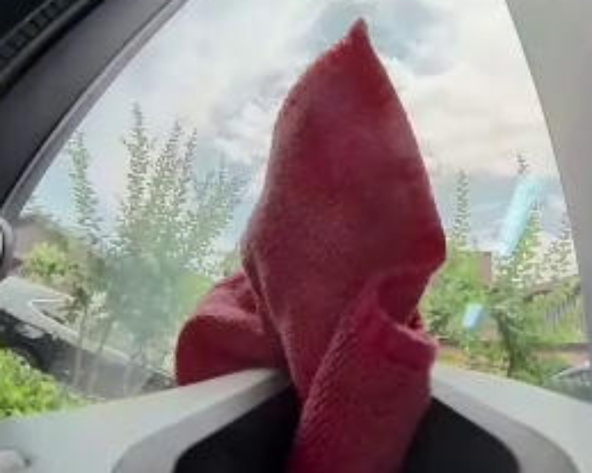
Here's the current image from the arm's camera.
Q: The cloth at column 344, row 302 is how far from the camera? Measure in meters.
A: 0.08 m
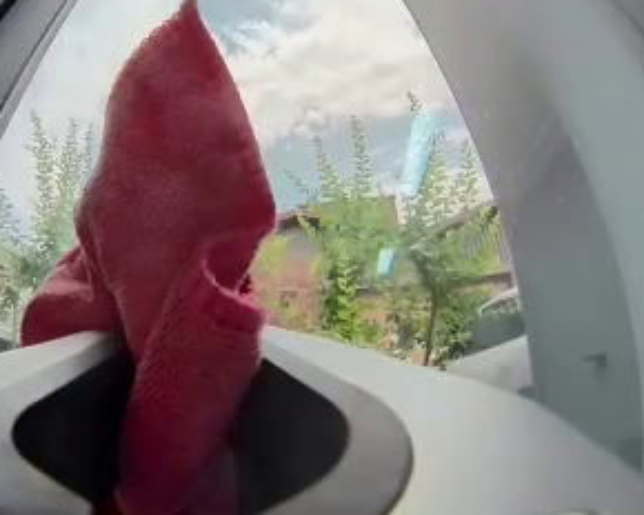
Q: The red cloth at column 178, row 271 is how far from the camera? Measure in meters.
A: 0.08 m
